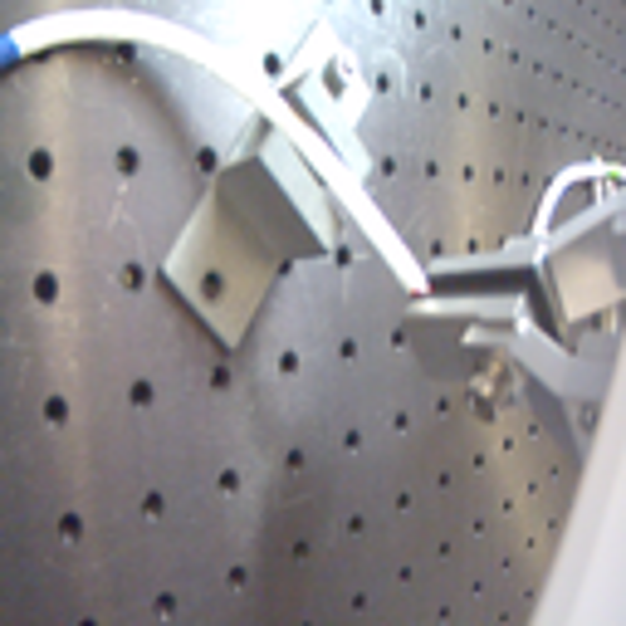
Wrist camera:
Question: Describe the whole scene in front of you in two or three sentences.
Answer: A metal surface covered in a regular grid of round holes fills most of the view, with a bent grey metal piece sitting on it. A white cable curves across from the upper left, where a bit of blue shows, towards a grey fixture on the right. A smooth, pale shape fills the lower right corner.

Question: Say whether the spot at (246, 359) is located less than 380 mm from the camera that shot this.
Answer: Yes

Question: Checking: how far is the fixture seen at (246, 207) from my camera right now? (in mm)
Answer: 151

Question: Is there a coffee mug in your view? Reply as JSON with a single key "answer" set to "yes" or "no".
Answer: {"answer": "no"}

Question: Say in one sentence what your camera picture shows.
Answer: It shows a white cable arching over a bent grey metal piece on a perforated metal surface, with its end at a grey fixture on the right.

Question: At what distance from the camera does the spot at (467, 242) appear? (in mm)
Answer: 222

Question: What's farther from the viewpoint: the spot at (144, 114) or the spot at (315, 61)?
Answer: spot at (315, 61)

